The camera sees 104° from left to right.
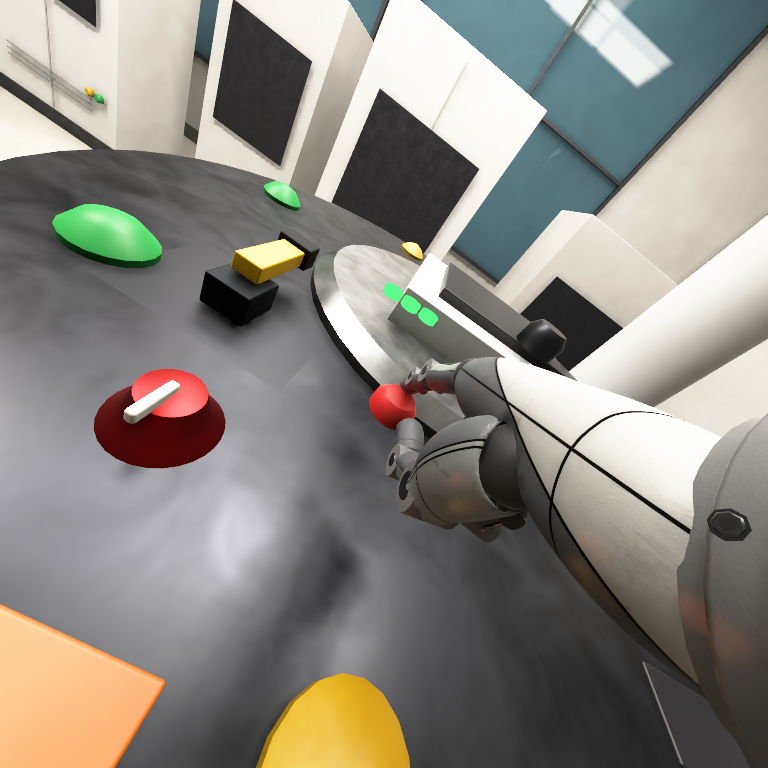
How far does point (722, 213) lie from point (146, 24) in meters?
4.33

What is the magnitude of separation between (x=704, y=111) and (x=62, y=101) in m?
4.46

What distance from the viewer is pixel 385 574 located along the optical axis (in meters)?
0.19

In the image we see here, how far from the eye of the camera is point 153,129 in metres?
2.13

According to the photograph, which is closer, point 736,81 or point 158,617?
point 158,617

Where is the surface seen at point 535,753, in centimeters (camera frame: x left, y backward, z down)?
(-8.7, -17.1, 21.2)

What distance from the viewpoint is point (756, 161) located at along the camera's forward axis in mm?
2285

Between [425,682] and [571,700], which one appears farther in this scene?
[571,700]

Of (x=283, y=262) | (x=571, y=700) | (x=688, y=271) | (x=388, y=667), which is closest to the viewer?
(x=388, y=667)

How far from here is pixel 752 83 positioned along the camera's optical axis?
2098mm

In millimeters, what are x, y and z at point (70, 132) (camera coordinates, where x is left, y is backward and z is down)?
(2091, -1990, -1678)

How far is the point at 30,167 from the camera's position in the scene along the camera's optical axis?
0.894 ft

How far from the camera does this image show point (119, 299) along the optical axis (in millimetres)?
228

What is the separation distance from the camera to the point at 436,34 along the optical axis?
4.401 feet

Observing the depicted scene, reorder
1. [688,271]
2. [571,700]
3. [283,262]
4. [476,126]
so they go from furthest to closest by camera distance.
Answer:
[688,271] → [476,126] → [283,262] → [571,700]

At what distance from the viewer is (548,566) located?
11.09 inches

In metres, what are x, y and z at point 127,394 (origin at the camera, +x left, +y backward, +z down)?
(0.139, -0.162, 0.006)

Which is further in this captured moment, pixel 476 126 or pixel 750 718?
pixel 476 126

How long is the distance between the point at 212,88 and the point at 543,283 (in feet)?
7.93

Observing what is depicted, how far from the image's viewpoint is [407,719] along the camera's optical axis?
0.495 feet

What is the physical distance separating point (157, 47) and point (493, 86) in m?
2.11

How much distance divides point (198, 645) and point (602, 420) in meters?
0.18

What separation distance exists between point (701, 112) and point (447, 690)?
3799 mm
